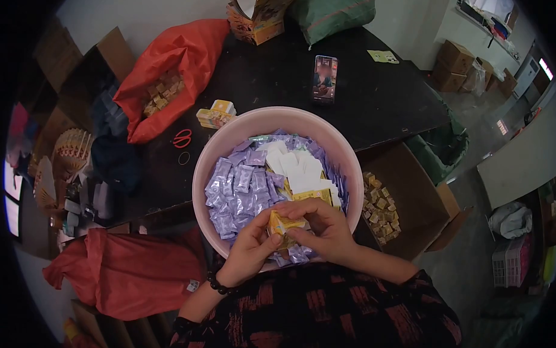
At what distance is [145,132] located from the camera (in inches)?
22.61

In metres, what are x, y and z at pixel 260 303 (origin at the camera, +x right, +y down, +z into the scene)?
(-0.027, 0.181, 0.214)

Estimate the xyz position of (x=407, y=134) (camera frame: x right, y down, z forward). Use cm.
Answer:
(42.8, -13.4, 49.8)

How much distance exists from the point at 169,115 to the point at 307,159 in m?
0.555

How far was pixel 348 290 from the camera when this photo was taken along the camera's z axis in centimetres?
21.1

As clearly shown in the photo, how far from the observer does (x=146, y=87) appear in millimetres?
560

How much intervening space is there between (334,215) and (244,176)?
0.215 metres

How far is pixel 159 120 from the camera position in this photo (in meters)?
0.584

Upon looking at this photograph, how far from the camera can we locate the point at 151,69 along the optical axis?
0.485 metres

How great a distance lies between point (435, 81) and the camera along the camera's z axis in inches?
41.78

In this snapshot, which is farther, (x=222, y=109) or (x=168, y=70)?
(x=168, y=70)

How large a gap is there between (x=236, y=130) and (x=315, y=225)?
257 millimetres

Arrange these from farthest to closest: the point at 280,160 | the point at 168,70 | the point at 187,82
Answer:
1. the point at 168,70
2. the point at 187,82
3. the point at 280,160

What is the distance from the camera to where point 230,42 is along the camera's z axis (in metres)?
0.816

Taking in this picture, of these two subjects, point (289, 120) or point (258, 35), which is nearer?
point (289, 120)

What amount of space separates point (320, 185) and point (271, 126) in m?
0.176

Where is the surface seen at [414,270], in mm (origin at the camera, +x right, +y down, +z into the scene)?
(276, 201, 265)

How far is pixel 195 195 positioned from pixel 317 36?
0.785m

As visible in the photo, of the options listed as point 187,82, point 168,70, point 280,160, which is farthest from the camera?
point 168,70

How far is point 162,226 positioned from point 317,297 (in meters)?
1.269

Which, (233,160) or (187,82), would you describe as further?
(187,82)

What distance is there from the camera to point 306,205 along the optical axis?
0.246 m

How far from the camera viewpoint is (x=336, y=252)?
24.2cm
